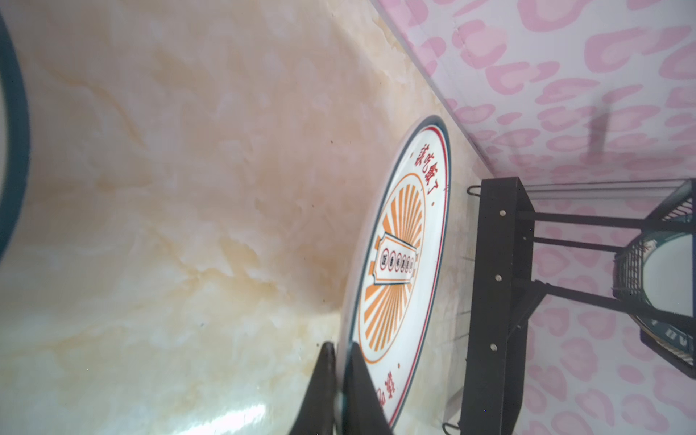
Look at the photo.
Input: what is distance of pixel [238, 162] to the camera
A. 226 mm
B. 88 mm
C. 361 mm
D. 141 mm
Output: D
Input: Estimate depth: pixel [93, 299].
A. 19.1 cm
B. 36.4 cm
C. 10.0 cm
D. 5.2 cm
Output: C
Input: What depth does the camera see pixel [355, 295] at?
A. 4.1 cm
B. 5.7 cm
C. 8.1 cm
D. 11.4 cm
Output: C
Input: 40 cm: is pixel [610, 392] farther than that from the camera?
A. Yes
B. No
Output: A
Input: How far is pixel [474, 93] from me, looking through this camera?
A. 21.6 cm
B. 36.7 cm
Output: B
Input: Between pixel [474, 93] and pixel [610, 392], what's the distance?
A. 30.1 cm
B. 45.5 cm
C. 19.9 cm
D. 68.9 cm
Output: D
